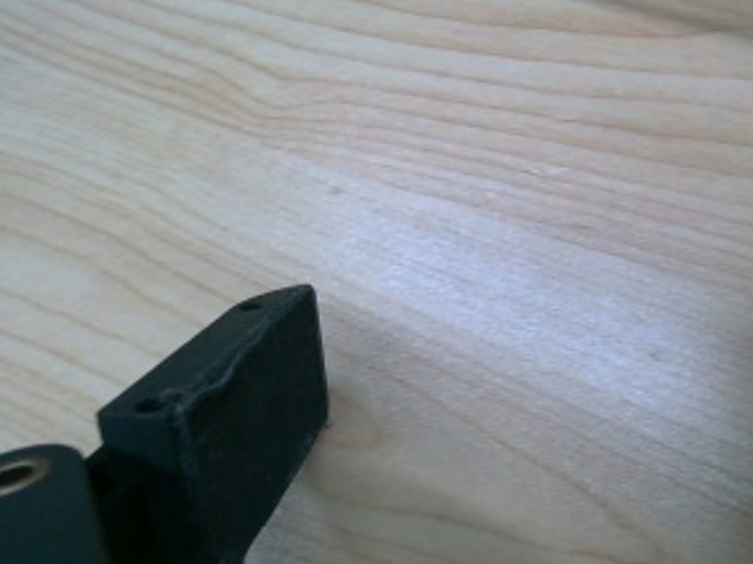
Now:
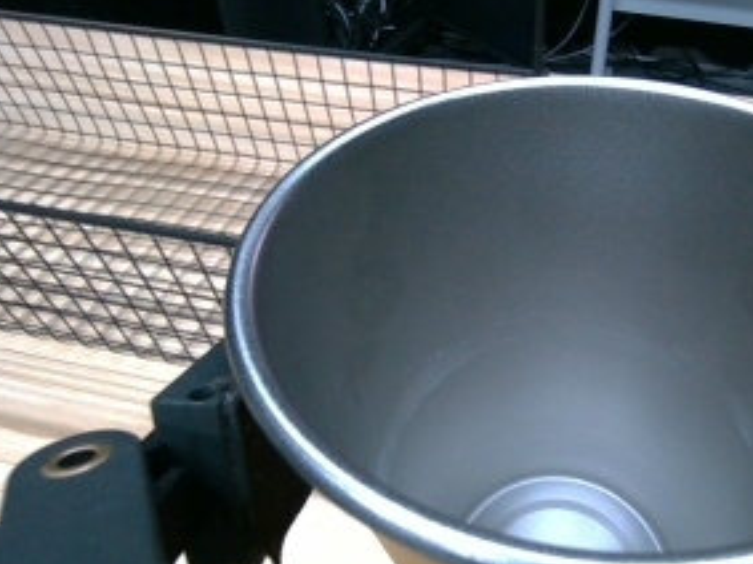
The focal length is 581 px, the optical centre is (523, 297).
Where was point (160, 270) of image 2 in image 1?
out of view
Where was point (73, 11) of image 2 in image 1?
out of view
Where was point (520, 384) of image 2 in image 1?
out of view
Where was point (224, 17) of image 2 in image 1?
out of view
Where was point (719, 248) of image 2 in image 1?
out of view
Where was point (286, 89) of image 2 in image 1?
out of view
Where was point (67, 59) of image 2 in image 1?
out of view
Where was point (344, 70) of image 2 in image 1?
out of view
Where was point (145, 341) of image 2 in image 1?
out of view
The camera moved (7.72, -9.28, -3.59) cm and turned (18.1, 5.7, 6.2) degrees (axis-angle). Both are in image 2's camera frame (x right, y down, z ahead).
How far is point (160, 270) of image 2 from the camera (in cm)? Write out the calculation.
In image 1: out of view, so can't triangulate
Estimated depth ≈ 27.2 cm
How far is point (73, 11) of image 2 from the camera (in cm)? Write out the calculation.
In image 1: out of view, so can't triangulate
Estimated depth ≈ 118.7 cm
